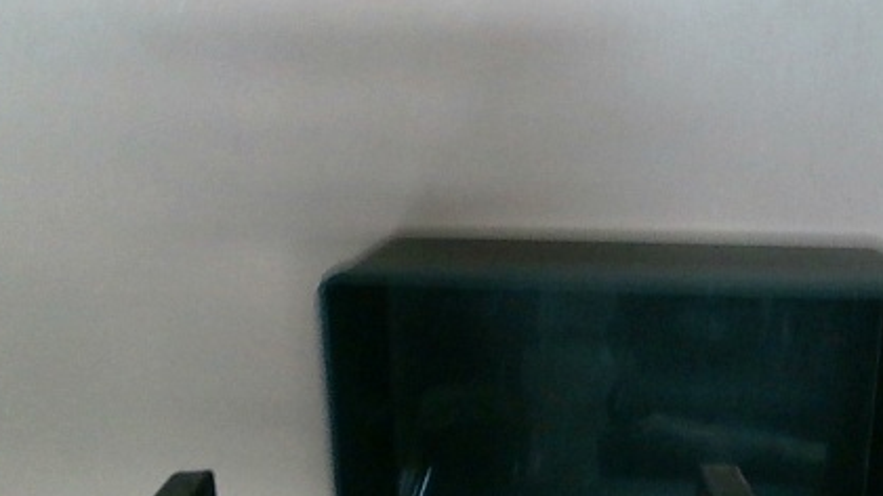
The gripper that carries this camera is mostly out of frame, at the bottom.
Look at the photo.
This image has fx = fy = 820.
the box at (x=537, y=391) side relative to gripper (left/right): right
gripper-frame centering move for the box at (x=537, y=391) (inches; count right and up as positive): (1, -4)
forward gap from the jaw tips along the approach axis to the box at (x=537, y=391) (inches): 13
